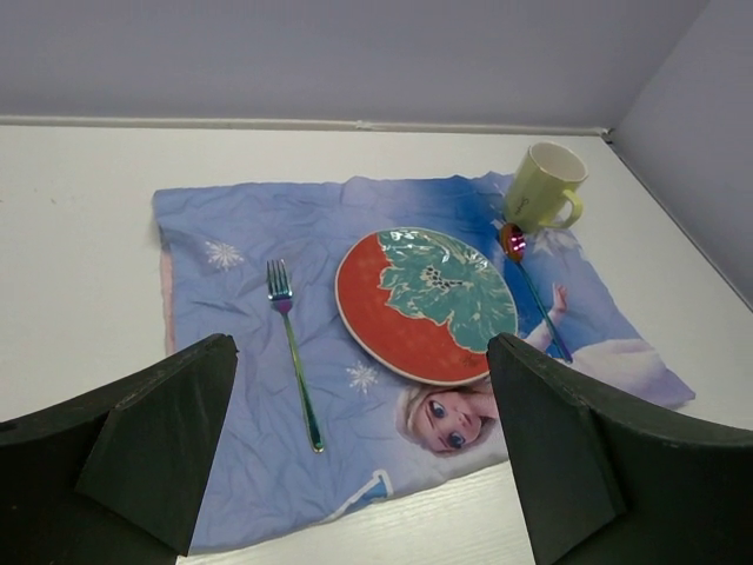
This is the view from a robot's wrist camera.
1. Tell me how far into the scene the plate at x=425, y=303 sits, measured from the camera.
approximately 53.4 centimetres
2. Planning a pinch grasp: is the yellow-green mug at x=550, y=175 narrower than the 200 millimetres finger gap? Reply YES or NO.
YES
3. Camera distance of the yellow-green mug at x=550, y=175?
approximately 57.7 centimetres
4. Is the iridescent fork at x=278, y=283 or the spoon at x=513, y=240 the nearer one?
the iridescent fork
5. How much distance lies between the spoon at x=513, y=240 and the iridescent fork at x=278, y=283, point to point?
approximately 32.1 centimetres
